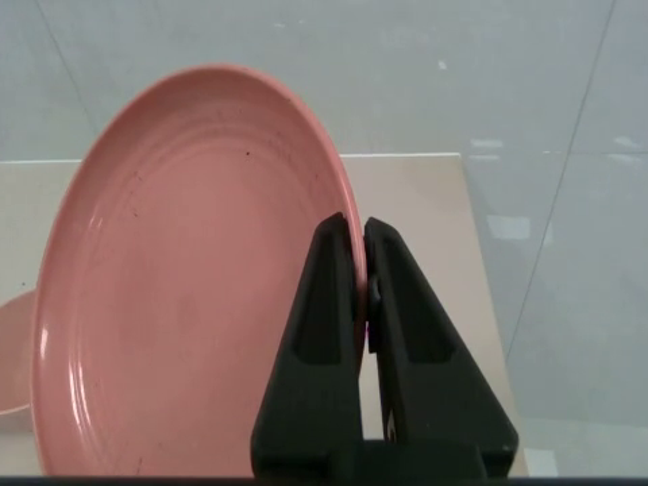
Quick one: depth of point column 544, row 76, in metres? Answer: About 0.610 m.
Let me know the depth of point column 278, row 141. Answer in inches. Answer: Depth: 5.8 in.
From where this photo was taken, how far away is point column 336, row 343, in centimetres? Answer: It's 8.1 cm away.
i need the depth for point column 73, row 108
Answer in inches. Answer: Estimated at 29.6 in.
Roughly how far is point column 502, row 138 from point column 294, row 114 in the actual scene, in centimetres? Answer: It's about 62.9 cm.
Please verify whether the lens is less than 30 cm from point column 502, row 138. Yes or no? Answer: no
